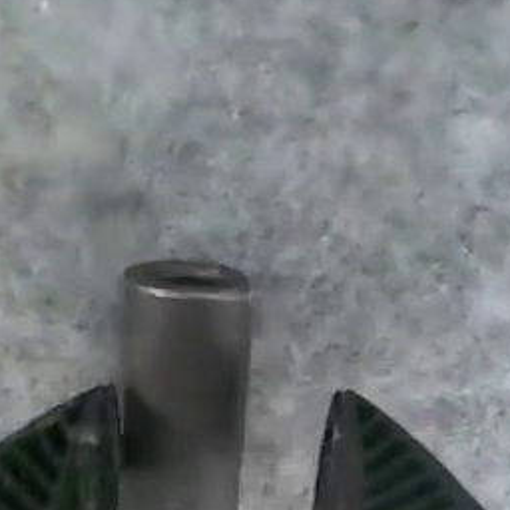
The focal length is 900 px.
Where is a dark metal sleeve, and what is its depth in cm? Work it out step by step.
Pixel: (184, 329)
Endpoints: (121, 394), (245, 396)
Size in pixels = sqrt((245 - 121)**2 + (396 - 394)**2) = 124 px
Physical size ~ 1.7 cm
Depth = focal length * physical size / size in pixels = 900 * 1.7 / 124 = 12.3 cm
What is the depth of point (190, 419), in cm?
11.8
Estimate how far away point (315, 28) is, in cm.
12.5
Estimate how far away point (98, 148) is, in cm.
12.5
